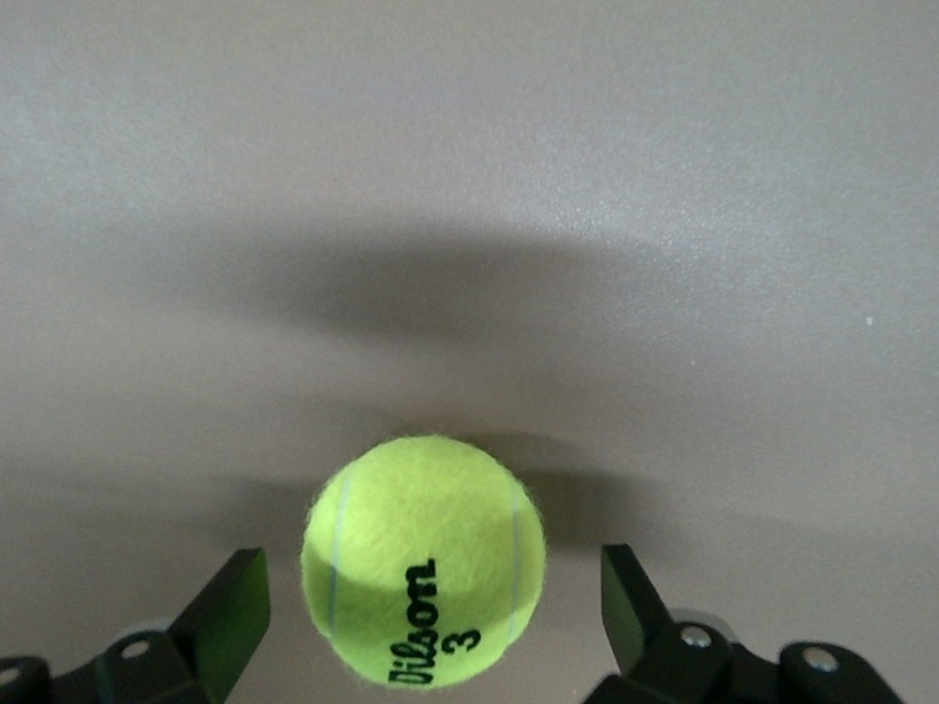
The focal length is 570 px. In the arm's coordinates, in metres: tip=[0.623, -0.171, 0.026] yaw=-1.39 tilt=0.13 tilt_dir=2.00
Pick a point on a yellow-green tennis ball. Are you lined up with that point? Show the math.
Yellow-green tennis ball: pixel (421, 563)
Going straight down, the gripper lands at: (435, 560)
Offset right in the picture ~ 0.002 m
Offset up in the picture ~ 0.015 m
Picture right, in the arm's axes = (cos(yaw), sin(yaw)) = (cos(-1.39), sin(-1.39)) = (0.180, -0.984)
Picture up, in the arm's axes = (-sin(yaw), cos(yaw)) = (0.984, 0.180)
Move = offset right * picture right + offset up * picture up = 0.002 * (0.180, -0.984) + 0.015 * (0.984, 0.180) = (0.015, 0.001) m
New position = tip + move = (0.623, -0.171) + (0.015, 0.001) = (0.638, -0.170) m
Length of the move = sqrt(0.015**2 + 0.001**2) = 0.015 m
Lined up (within 0.02 m)? 0.015 < 0.02, so yes
